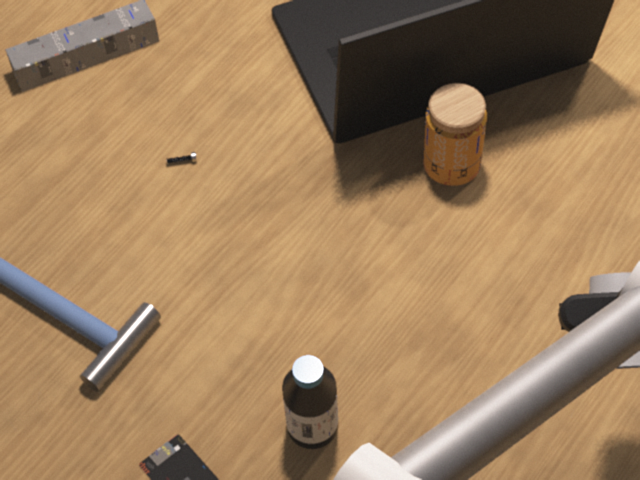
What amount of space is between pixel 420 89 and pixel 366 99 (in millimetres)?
73

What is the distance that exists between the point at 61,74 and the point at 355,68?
1.406 ft

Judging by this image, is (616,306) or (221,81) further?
(221,81)

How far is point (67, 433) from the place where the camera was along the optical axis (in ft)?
4.705

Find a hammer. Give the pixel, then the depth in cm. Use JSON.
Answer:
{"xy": [85, 324], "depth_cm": 147.8}

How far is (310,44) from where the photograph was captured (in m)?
1.706

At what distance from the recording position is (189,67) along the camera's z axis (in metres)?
1.707

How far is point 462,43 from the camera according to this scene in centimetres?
152.4

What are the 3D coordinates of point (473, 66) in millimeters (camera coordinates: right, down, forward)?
(183, -207, 1583)

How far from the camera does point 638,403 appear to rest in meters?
1.432

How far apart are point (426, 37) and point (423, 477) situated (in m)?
0.743

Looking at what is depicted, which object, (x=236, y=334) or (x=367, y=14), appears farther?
(x=367, y=14)

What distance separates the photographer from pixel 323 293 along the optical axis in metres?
1.519

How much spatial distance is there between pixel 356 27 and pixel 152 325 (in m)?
0.496

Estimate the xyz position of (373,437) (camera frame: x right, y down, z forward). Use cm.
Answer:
(5.7, 21.1, 142.0)

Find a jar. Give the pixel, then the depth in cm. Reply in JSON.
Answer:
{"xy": [454, 134], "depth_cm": 150.9}

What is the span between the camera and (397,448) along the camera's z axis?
1.413 m

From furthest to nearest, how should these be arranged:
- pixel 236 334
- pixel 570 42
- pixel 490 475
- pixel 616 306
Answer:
pixel 570 42 → pixel 236 334 → pixel 490 475 → pixel 616 306

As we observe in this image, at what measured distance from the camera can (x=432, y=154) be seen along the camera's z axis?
5.102 feet
